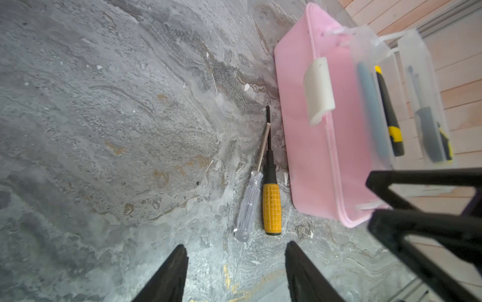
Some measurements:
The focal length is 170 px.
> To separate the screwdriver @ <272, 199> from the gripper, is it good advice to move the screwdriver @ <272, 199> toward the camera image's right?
Yes
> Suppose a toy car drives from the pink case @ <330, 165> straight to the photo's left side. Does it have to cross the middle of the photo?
Yes
